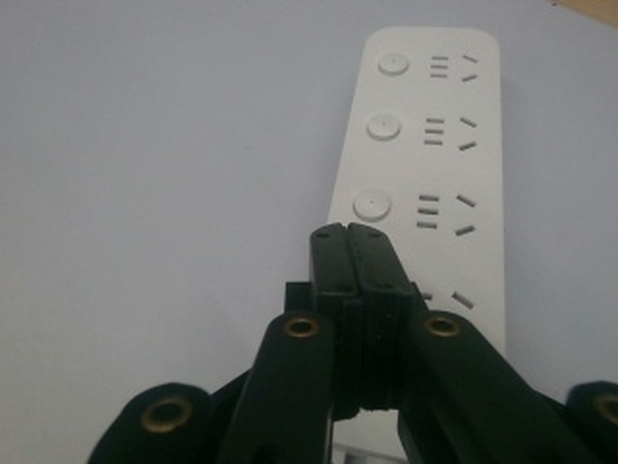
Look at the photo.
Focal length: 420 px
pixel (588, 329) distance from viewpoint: 169 mm
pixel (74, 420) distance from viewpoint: 168 mm
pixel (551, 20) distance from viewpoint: 267 mm
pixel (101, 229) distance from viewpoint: 216 mm
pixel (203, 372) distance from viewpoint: 174 mm
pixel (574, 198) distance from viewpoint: 200 mm
